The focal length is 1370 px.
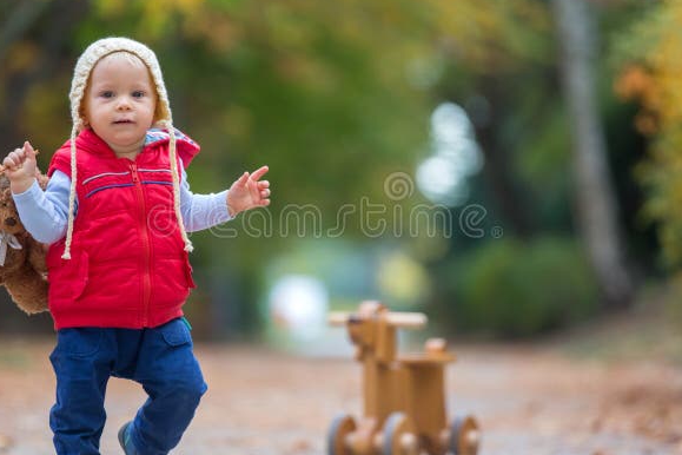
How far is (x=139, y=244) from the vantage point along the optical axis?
521 centimetres

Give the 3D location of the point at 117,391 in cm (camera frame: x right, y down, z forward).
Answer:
(-230, 169, 1409)

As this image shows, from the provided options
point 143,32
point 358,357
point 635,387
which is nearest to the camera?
point 358,357

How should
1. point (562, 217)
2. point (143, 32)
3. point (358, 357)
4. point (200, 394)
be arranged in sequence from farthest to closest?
point (562, 217)
point (143, 32)
point (358, 357)
point (200, 394)

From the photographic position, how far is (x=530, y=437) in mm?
10696

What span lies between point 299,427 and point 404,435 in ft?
12.6

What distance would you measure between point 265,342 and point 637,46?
21.0 meters

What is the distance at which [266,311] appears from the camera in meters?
46.8

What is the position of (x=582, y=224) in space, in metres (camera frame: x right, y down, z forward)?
(5.13, -0.06, 29.22)

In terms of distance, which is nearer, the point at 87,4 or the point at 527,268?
the point at 87,4

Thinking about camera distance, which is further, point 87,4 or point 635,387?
point 87,4

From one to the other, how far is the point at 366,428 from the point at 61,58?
54.2ft

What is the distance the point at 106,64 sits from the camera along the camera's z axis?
212 inches

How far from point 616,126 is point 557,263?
353cm

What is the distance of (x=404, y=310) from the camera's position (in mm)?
44361

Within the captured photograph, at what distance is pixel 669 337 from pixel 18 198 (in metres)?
19.5

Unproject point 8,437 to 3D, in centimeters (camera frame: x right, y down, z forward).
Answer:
(-236, 149, 973)

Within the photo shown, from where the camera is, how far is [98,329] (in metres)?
5.24

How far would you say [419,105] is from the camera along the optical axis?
97.1 ft

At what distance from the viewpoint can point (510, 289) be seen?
29.1m

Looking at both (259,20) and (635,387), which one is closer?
(635,387)

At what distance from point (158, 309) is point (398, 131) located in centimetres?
2208

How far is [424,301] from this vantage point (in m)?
36.7
